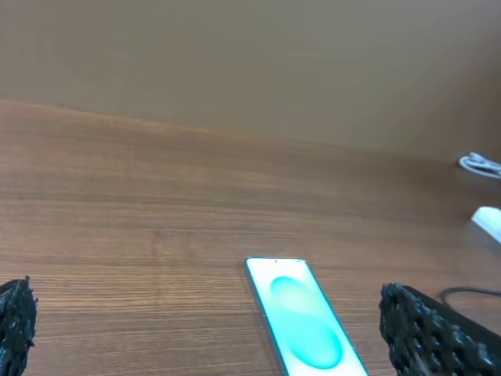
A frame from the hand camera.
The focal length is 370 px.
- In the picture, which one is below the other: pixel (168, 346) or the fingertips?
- pixel (168, 346)
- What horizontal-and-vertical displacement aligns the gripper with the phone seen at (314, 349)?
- 82 mm right / 192 mm down
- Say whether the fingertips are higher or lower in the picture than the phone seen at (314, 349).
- higher
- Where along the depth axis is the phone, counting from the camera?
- 302 mm
